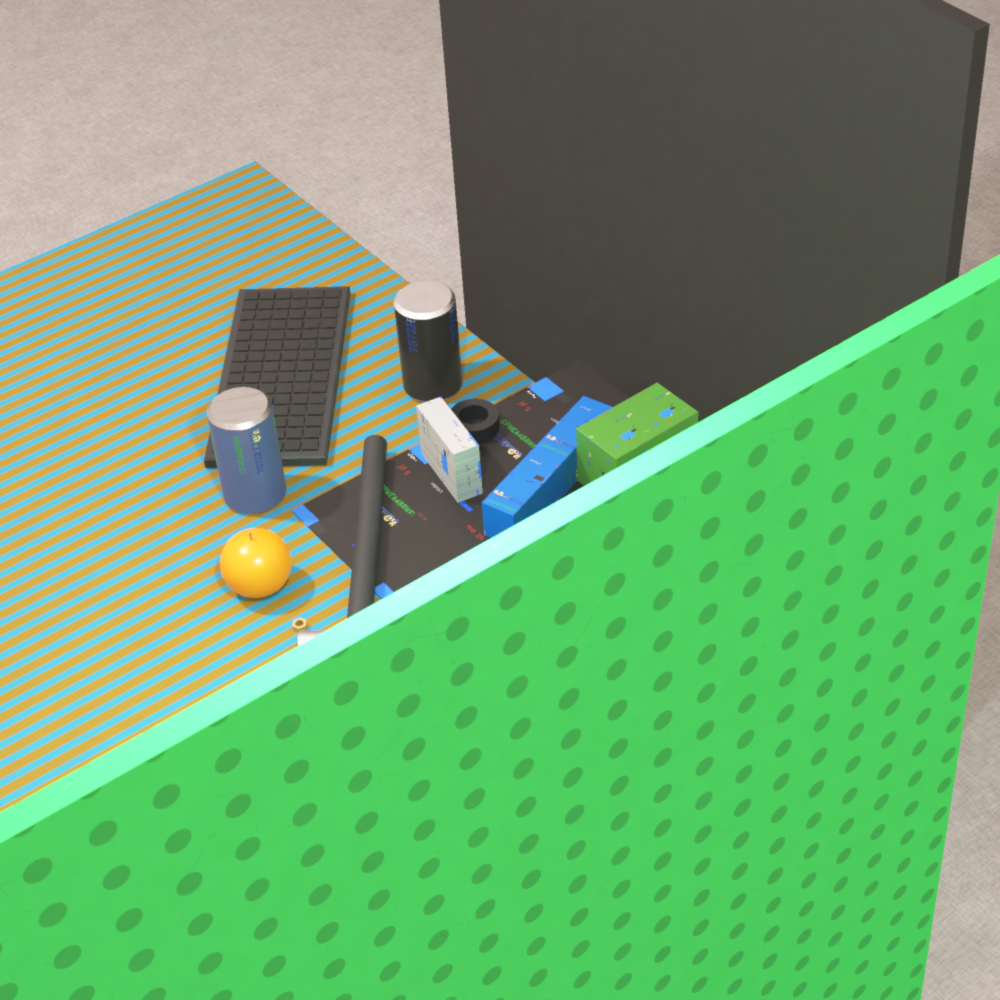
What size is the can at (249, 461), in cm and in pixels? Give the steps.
Physical size ≈ 13.3 cm
Opposite edges: (235, 388), (260, 512)
Apparent size = √((260 - 235)² + (512 - 388)²) = 126 px
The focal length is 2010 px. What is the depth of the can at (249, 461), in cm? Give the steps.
Depth = focal length · physical size / apparent size = 2010 · 13.3 / 126 = 212.2 cm
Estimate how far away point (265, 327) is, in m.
2.280
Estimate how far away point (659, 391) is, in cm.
206.9
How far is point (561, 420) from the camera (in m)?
2.085
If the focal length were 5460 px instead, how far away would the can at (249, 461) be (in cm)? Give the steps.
Depth = focal length · physical size / apparent size = 5460 · 13.3 / 126 = 576.3 cm
